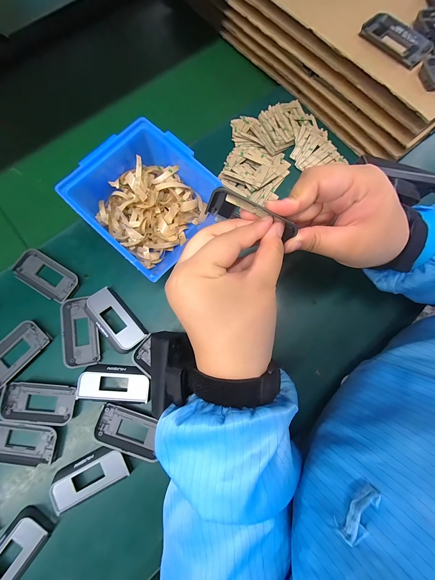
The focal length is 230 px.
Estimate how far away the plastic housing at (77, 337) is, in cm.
25.0
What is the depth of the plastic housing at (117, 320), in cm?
25.1
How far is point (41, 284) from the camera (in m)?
0.258
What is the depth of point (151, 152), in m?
0.222
